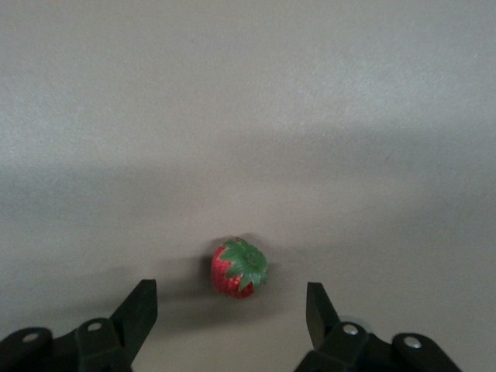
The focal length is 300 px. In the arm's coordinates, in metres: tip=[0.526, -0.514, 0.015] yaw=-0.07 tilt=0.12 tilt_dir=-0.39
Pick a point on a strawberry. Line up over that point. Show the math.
Strawberry: at (240, 265)
Going straight down, the gripper lands at: (231, 302)
Offset right in the picture ≈ 0.005 m
Offset up in the picture ≈ 0.022 m
Picture right, in the arm's axes = (cos(yaw), sin(yaw)) = (cos(-0.07), sin(-0.07)) = (0.998, -0.070)
Picture up, in the arm's axes = (-sin(yaw), cos(yaw)) = (0.070, 0.998)
Move = offset right * picture right + offset up * picture up = 0.005 * (0.998, -0.070) + 0.022 * (0.070, 0.998) = (0.007, 0.022) m
New position = tip + move = (0.526, -0.514) + (0.007, 0.022) = (0.533, -0.492) m
Length of the move = sqrt(0.007^2 + 0.022^2) = 0.023 m
Lined up before moving (within 0.02 m)? 0.023 >= 0.02, so no
